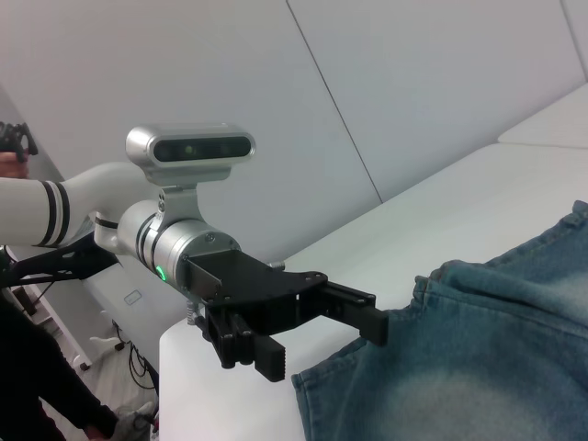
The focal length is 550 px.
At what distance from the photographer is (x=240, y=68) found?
775 mm

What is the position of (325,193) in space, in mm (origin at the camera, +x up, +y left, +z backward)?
(44, -40, -856)

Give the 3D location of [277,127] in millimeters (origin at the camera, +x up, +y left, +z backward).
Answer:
(138, 32, -811)

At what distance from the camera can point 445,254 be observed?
612 mm

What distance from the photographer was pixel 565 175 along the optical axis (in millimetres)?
644

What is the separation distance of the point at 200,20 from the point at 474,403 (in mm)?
590

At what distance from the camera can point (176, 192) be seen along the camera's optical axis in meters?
0.441

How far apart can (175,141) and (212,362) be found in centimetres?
33.4

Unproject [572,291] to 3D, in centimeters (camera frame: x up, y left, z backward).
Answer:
(-5.5, -21.7, -44.7)

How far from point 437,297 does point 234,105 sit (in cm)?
43.6

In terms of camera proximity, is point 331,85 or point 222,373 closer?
point 222,373

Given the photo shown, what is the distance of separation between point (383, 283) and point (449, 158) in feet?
1.138

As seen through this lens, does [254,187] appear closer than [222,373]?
No

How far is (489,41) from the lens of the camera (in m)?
0.848

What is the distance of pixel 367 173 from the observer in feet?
2.826

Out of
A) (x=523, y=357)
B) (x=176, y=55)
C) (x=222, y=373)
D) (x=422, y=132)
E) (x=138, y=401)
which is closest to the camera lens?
(x=523, y=357)

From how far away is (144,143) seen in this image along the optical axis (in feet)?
1.278

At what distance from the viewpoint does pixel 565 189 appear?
0.613 m

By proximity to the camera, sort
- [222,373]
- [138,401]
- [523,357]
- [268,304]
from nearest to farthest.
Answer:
[268,304] < [523,357] < [222,373] < [138,401]

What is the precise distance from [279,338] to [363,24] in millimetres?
462

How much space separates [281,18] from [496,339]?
535 millimetres

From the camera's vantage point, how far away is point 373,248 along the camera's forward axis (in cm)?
72.2
